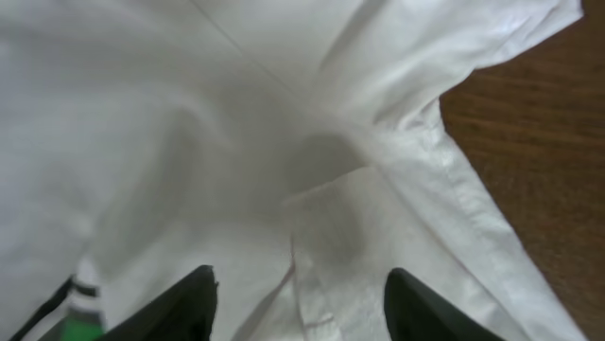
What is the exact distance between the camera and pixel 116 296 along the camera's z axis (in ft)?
0.507

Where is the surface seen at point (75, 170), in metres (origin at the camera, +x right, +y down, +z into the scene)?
(-0.122, 0.000, 0.165)

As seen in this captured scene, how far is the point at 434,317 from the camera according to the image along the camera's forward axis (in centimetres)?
6.3

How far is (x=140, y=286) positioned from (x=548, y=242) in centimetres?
19.1

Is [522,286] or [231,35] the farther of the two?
[231,35]

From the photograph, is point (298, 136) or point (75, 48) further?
point (75, 48)

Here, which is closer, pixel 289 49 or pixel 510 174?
pixel 510 174

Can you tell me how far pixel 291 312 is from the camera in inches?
5.58

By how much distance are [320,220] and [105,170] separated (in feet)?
0.385

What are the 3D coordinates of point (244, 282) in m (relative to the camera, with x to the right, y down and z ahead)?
(-0.026, 0.054, 0.146)

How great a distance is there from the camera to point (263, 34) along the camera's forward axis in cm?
15.8

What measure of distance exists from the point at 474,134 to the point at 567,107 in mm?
41

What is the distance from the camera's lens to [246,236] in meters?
0.149

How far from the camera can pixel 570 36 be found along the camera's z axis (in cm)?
13.7

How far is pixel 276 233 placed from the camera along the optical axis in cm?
14.7

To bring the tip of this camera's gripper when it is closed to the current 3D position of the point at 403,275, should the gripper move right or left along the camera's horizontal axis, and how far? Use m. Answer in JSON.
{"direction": "right", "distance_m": 0.029}

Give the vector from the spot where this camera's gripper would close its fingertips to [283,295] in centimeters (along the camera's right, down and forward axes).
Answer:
(-0.8, 2.4, 4.8)

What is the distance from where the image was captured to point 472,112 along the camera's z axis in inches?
5.48

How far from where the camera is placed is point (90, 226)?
160mm

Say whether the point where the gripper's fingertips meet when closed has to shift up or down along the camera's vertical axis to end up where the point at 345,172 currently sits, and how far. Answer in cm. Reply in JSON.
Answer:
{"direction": "up", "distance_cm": 3.3}

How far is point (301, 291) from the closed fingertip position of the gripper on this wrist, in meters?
0.052

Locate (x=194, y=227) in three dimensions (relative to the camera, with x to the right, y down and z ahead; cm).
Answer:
(-5.3, 2.9, 15.3)

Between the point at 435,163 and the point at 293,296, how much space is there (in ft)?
0.292
